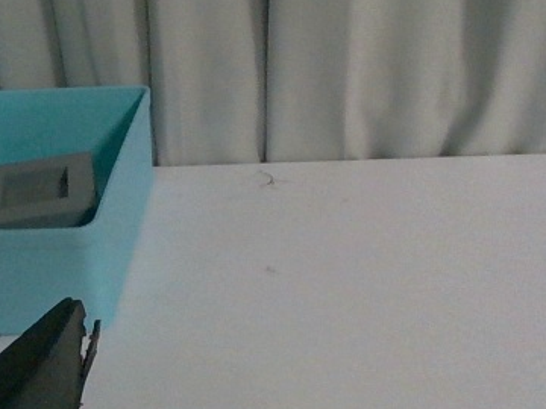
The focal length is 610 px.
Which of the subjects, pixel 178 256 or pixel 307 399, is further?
pixel 178 256

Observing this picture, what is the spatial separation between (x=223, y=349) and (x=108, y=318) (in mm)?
91

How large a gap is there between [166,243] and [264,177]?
5.48 inches

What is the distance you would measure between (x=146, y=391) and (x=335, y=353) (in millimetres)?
136

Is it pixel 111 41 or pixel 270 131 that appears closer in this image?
pixel 111 41

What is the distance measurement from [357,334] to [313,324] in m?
0.034

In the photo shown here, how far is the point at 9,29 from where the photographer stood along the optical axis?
54.2 centimetres

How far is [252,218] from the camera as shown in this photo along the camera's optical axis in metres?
0.577

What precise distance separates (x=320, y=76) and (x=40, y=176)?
0.914 feet

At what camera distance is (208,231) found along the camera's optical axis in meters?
0.562

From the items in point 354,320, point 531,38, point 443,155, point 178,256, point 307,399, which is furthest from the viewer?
point 443,155

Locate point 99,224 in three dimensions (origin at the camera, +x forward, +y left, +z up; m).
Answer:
(0.404, 0.117, -0.014)

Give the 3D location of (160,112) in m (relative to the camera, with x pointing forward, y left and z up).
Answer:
(0.607, 0.115, 0.093)

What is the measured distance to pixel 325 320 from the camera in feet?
1.544

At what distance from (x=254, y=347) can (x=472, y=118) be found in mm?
358

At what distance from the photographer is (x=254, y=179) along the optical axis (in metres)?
0.635

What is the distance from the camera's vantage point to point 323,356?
17.38 inches

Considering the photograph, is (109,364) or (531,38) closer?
(109,364)

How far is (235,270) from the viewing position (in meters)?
0.519

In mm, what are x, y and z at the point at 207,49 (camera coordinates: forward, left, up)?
(573, 64, 150)

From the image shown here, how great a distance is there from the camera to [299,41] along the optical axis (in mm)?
565

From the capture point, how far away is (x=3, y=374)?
79mm

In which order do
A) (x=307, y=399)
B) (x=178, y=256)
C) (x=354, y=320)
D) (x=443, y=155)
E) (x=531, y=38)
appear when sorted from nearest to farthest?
(x=307, y=399) < (x=354, y=320) < (x=178, y=256) < (x=531, y=38) < (x=443, y=155)
